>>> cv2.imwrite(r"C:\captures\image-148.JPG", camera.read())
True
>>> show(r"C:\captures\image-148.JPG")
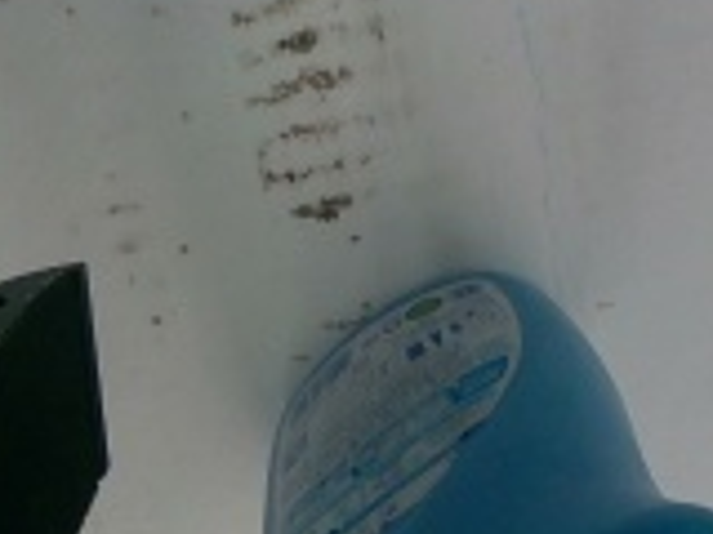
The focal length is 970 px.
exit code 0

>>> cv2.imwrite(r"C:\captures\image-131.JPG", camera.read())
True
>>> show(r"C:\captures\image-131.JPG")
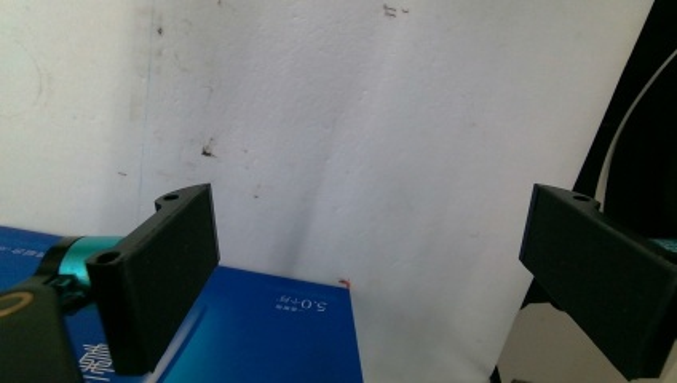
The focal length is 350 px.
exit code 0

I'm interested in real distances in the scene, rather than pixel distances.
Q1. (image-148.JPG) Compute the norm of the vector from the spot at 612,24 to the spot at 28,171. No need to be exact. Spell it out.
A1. sixteen centimetres

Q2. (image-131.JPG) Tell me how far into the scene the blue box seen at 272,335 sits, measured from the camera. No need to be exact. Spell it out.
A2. nineteen centimetres

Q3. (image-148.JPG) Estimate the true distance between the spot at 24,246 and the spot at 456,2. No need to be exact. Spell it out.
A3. fourteen centimetres

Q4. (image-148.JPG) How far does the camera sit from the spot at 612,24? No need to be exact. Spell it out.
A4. twenty-six centimetres

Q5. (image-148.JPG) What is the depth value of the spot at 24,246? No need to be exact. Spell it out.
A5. twenty-seven centimetres

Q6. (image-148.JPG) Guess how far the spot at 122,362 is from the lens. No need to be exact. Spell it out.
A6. twenty-eight centimetres

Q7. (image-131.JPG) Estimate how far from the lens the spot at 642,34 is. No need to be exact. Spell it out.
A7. twenty-three centimetres

